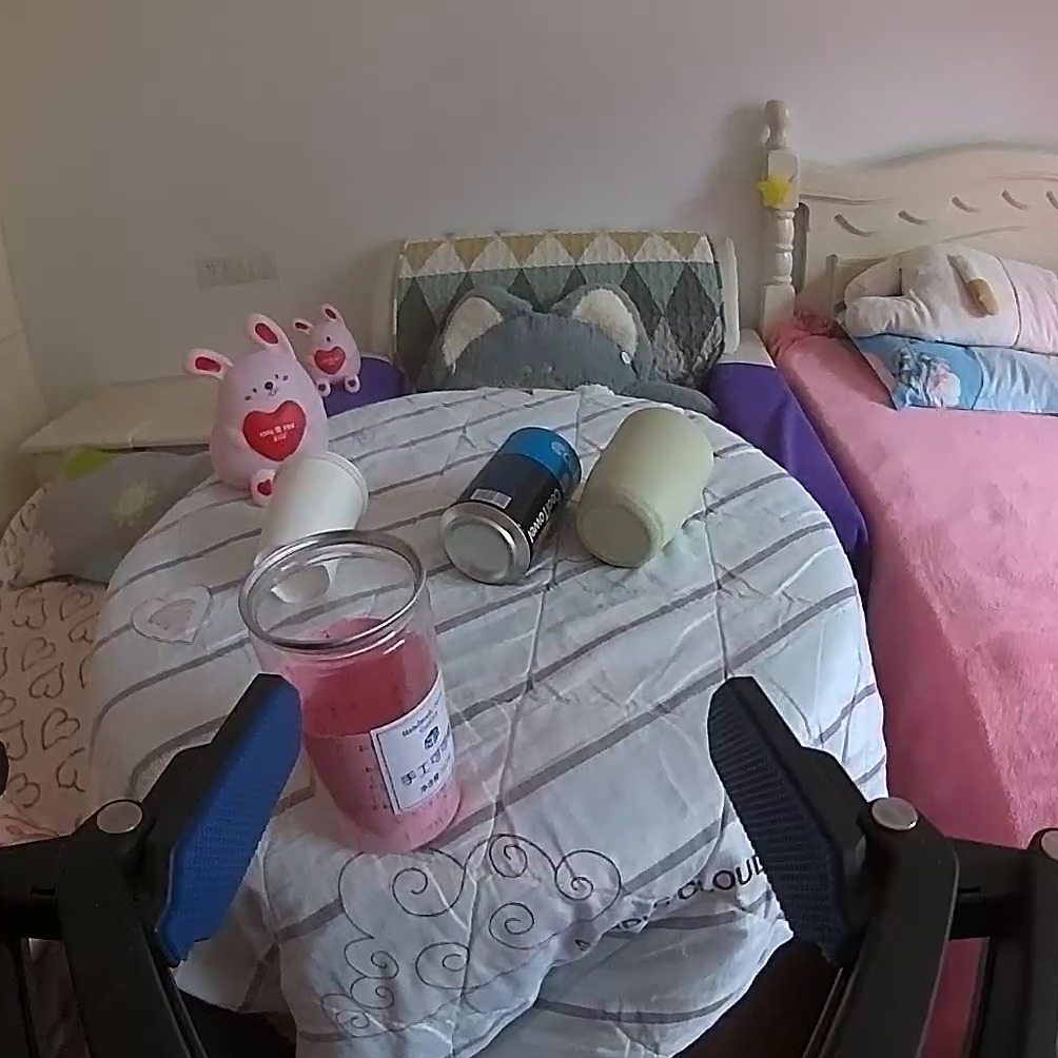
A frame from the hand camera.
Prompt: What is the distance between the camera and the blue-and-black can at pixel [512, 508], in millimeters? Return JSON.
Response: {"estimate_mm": 410}

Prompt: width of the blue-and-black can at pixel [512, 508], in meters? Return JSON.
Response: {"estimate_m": 0.059}

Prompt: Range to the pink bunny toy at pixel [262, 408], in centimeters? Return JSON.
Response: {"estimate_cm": 53.8}

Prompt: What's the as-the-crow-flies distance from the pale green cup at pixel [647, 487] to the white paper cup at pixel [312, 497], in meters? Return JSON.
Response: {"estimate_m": 0.225}

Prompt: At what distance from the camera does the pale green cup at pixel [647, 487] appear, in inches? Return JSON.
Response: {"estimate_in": 16.2}

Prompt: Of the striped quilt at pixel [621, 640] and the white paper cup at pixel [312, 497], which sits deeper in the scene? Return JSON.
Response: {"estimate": "white paper cup"}

